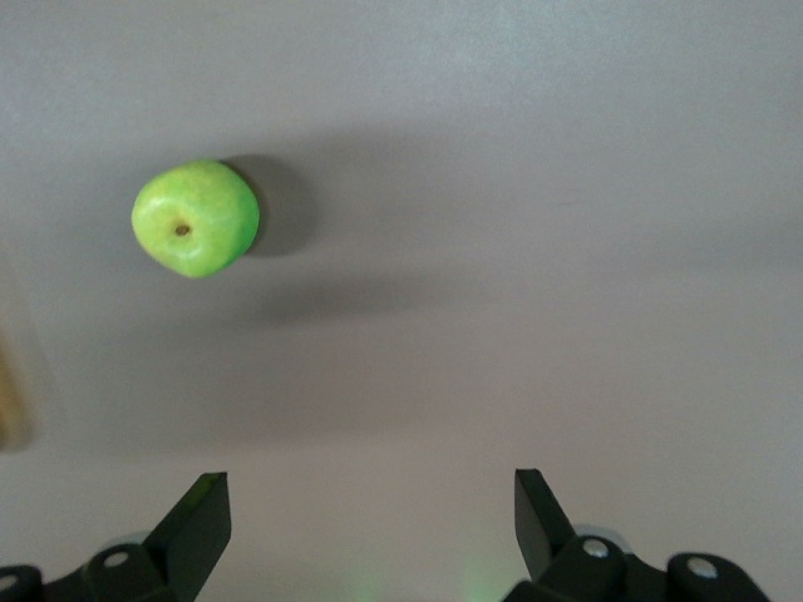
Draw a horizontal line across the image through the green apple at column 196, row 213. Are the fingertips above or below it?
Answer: Below.
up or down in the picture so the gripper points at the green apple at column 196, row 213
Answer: Up.
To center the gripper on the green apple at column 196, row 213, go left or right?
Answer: Left.
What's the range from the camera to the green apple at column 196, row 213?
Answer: 314 millimeters.
